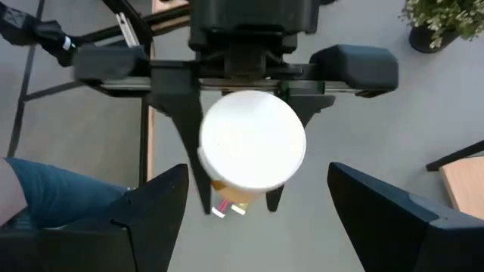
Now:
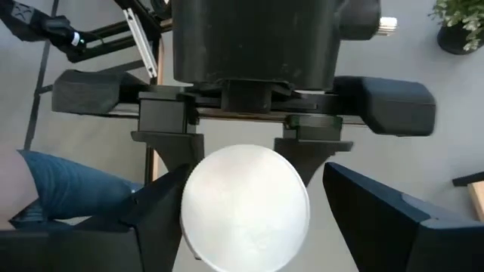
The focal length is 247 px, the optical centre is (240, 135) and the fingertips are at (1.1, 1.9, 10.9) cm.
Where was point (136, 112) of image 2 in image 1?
[146, 84]
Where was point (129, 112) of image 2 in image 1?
[140, 84]
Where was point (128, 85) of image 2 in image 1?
[139, 58]
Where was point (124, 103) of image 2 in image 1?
[135, 77]
